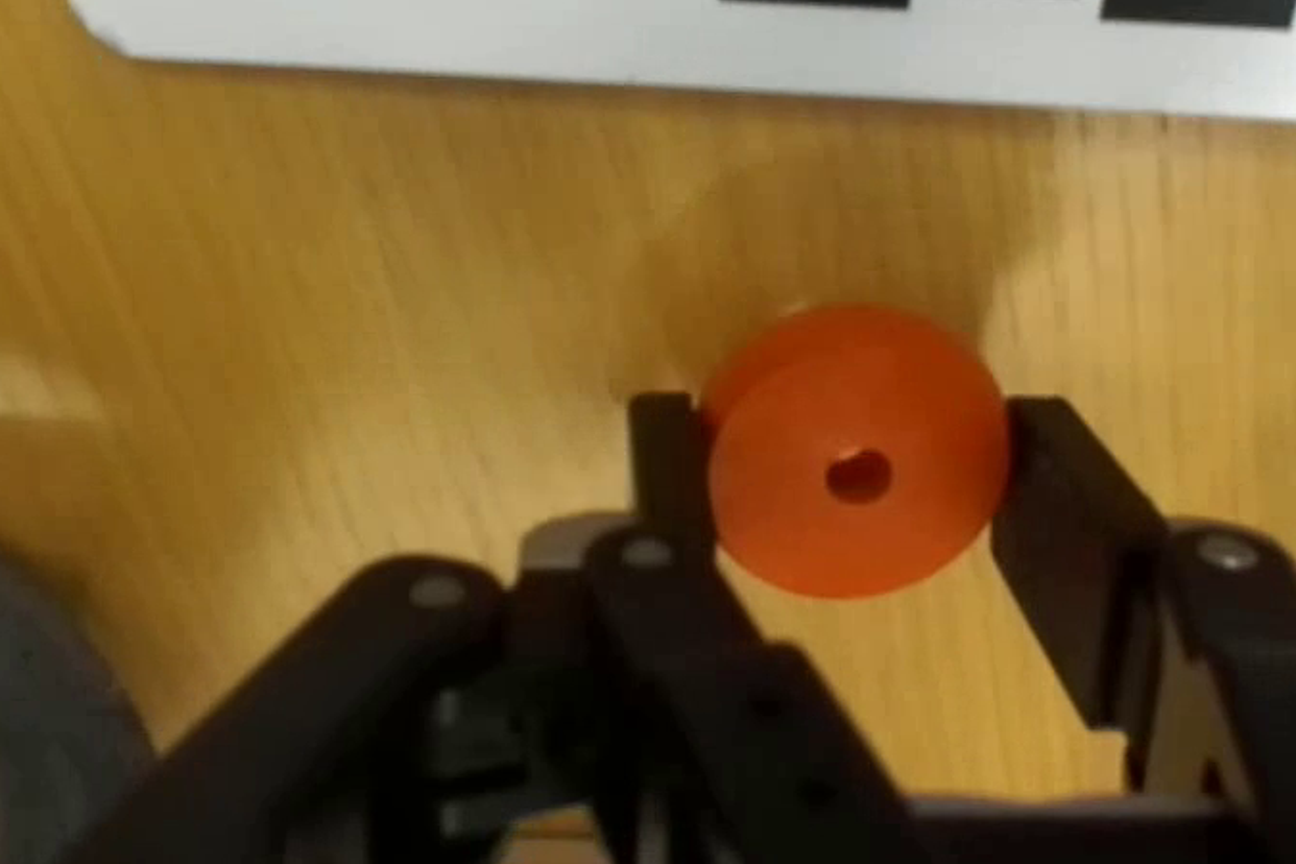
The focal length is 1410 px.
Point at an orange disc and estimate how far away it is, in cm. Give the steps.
Position in the image: (853, 404)
Endpoints: (843, 306), (872, 594)
Size in the image = √((872 − 843)² + (594 − 306)²) = 289 px
Physical size ≈ 3.5 cm
Depth = focal length × physical size ÷ size in the image = 1410 × 3.5 ÷ 289 = 17.1 cm
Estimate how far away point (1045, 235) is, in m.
0.176
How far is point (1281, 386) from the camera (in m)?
0.186
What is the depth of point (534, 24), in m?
0.152
